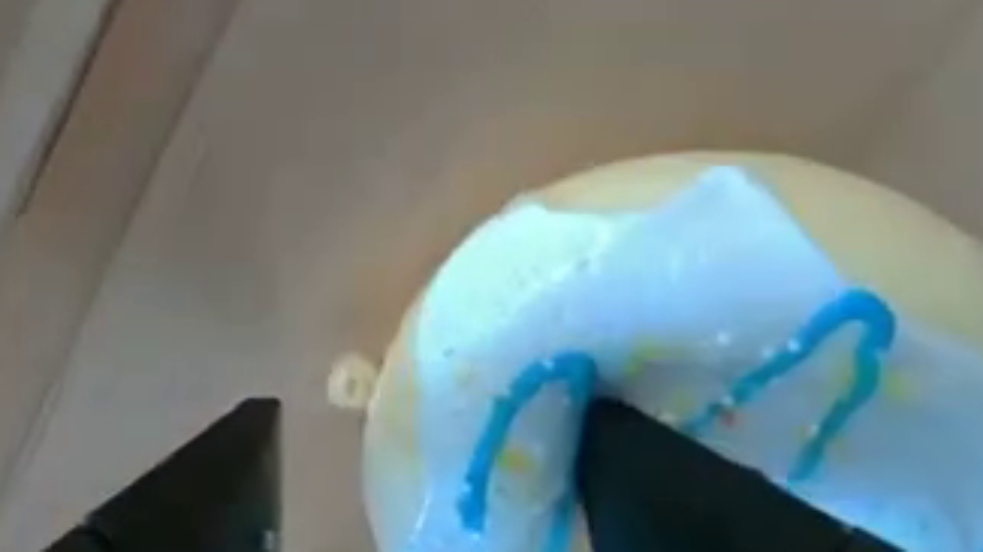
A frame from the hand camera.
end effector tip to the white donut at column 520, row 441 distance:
11 millimeters
